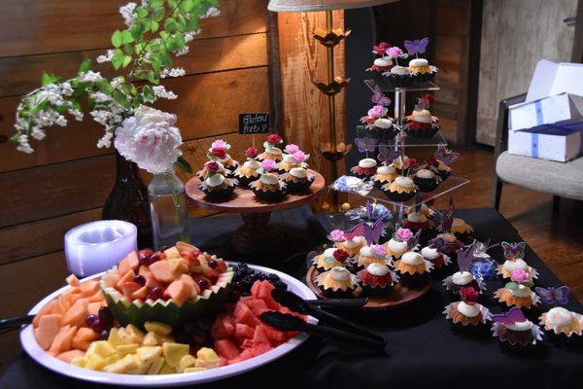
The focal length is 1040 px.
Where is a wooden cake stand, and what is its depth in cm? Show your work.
Pixel: (254, 212)
Edge pixels: (196, 204), (319, 194)
Apparent size = √((319 − 196)² + (204 − 194)²) = 123 px
Physical size ≈ 25.0 cm
Distance = focal length × physical size / apparent size = 1040 × 25.0 / 123 = 211.4 cm
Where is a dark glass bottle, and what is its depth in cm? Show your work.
Pixel: (129, 200)
Edge pixels: (116, 151), (141, 248)
Apparent size = √((141 − 116)² + (248 − 151)²) = 100 px
Physical size ≈ 20.6 cm
Distance = focal length × physical size / apparent size = 1040 × 20.6 / 100 = 214.2 cm
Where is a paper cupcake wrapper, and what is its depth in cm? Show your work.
Pixel: (501, 327)
Edge pixels: (492, 332), (541, 336)
Apparent size = √((541 − 492)² + (336 − 332)²) = 49 px
Physical size ≈ 8.3 cm
Distance = focal length × physical size / apparent size = 1040 × 8.3 / 49 = 176.2 cm
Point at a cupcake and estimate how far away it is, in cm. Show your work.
Pixel: (515, 329)
Edge pixels: (492, 320), (541, 338)
Apparent size = √((541 − 492)² + (338 − 320)²) = 52 px
Physical size ≈ 8.7 cm
Distance = focal length × physical size / apparent size = 1040 × 8.7 / 52 = 174.0 cm
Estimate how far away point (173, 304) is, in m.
1.672
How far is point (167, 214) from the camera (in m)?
2.067
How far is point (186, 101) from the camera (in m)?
2.537
